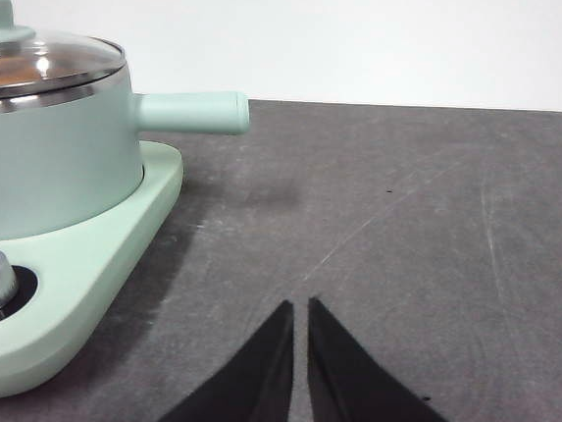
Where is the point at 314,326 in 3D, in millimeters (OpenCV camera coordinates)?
(8, 27, 102)

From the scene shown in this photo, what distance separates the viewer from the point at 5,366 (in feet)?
0.687

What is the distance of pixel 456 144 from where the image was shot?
559mm

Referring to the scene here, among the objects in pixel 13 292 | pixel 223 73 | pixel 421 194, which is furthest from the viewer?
pixel 223 73

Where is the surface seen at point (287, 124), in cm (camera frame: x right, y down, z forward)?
(1.0, -12.2, 61.7)

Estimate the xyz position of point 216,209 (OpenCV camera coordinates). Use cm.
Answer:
(-6.1, -0.1, 42.1)

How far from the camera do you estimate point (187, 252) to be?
0.362 meters

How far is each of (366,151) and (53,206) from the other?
362 mm

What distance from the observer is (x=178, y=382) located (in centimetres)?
25.7

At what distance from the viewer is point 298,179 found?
47.5cm

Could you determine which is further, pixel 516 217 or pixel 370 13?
pixel 370 13

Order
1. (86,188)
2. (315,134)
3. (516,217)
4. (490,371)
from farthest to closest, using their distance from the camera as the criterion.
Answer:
(315,134), (516,217), (86,188), (490,371)

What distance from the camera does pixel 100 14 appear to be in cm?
67.7

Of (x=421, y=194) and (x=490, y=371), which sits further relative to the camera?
(x=421, y=194)

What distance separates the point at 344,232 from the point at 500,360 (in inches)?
6.35

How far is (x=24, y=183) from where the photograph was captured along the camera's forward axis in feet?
0.879

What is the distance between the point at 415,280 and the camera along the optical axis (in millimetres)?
333

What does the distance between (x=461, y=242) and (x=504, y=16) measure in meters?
0.421

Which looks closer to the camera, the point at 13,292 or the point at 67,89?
the point at 13,292

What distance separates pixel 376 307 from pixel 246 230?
0.451ft

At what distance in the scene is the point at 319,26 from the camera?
0.651 m

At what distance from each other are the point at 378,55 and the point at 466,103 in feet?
0.523

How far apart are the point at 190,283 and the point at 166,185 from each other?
0.078 meters
